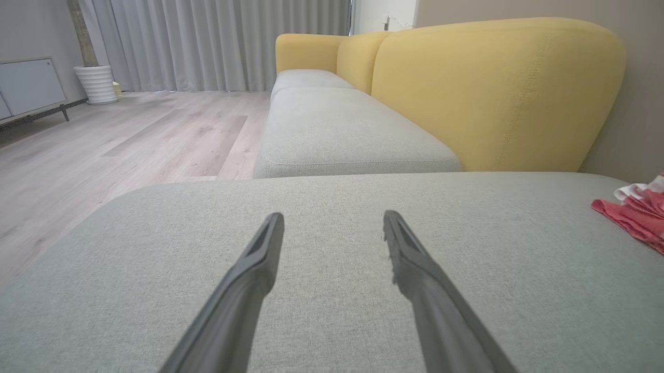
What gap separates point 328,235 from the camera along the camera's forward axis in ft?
1.01

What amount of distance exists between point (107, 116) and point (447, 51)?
9.023 ft

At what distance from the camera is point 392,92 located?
1246 millimetres

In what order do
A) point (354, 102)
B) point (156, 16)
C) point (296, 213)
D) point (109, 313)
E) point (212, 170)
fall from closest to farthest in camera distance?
point (109, 313), point (296, 213), point (354, 102), point (212, 170), point (156, 16)

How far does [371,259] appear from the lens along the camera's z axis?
27.6 cm

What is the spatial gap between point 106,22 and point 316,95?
3.46 meters

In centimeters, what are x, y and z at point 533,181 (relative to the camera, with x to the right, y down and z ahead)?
(38.6, -3.1, 47.5)

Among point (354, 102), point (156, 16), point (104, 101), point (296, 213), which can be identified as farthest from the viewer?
point (156, 16)

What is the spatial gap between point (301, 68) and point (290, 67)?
11.5 cm

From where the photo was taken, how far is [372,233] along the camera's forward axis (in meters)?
0.31

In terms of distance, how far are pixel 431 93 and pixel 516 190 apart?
60.5 centimetres

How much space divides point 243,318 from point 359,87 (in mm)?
1890

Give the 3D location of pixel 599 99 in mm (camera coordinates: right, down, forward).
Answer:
(640, -236, 572)

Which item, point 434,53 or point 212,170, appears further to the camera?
point 212,170

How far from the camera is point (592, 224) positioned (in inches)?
13.63

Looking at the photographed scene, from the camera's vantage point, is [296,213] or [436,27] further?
[436,27]

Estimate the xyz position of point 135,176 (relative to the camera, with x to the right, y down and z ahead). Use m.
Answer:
(-0.982, -0.106, 1.235)

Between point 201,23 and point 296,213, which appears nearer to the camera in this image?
point 296,213

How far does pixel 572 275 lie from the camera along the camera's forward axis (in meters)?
0.26

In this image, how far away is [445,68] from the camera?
0.82 metres

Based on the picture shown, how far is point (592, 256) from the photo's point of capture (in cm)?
28.8

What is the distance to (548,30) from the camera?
530 mm

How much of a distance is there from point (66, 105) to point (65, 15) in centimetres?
87.0
